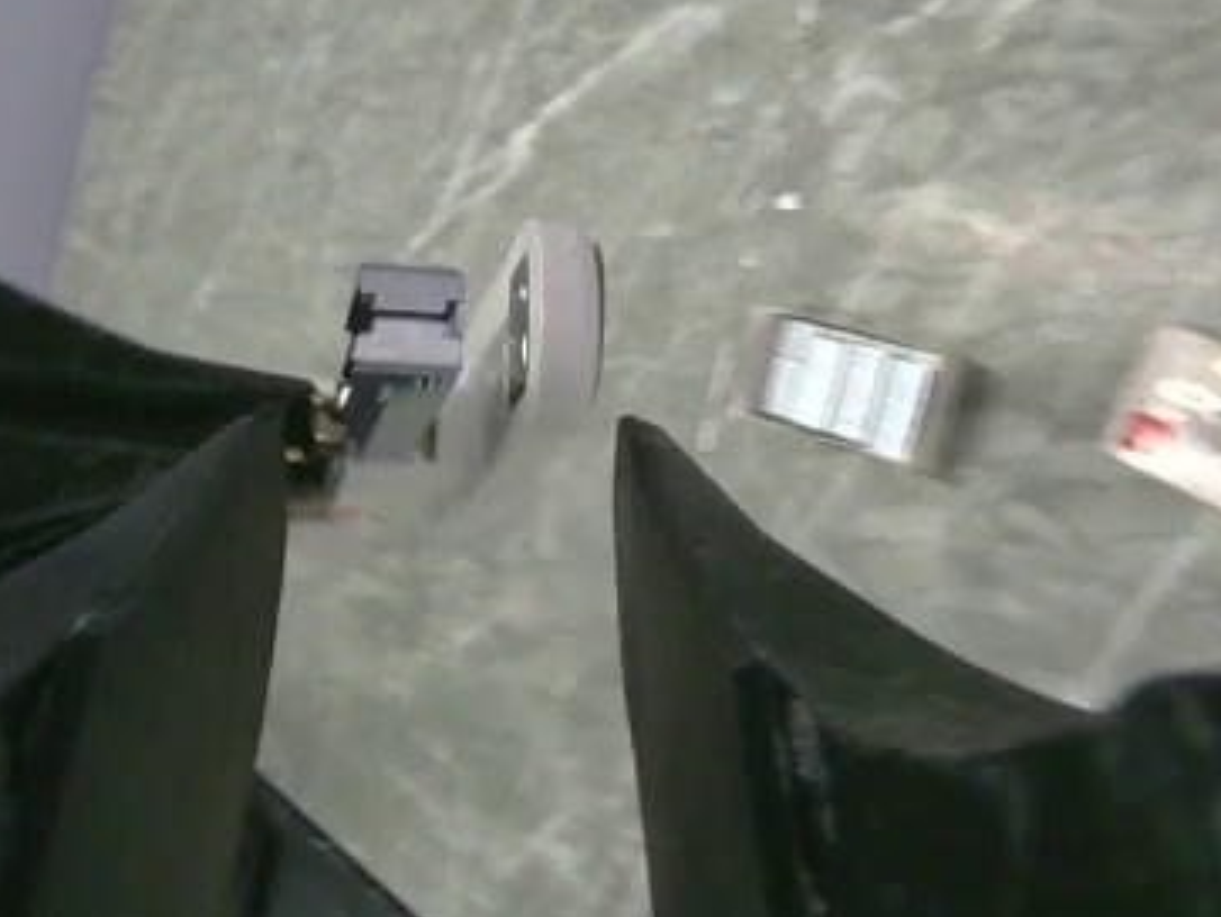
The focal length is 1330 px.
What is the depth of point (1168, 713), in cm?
3.3
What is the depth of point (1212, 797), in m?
0.032
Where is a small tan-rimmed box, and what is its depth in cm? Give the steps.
Position in the image: (868, 392)
Edges: (831, 443), (862, 333)
Span in the image = sqrt((862 - 831)^2 + (443 - 333)^2) = 114 px
Physical span ≈ 3.0 cm
Distance from the camera = focal length * physical span / span in the image = 1330 * 3.0 / 114 = 35.0 cm
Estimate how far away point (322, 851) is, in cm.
48.5
